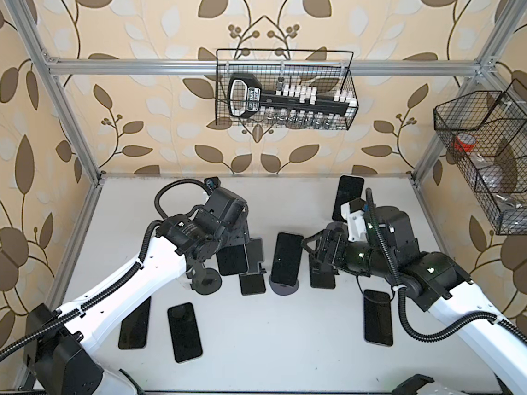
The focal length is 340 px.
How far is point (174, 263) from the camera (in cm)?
50.2
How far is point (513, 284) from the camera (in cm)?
84.5
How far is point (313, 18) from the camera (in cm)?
85.2
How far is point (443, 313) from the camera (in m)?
0.485
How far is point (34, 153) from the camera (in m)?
0.918
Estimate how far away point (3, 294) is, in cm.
80.2
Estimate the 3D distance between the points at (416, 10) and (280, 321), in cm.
85.7
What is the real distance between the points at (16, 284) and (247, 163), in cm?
78.8
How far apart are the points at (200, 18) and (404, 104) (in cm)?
65.8
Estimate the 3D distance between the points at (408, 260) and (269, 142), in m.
0.697
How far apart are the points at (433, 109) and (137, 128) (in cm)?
87.3
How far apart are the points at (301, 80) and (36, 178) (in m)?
0.790
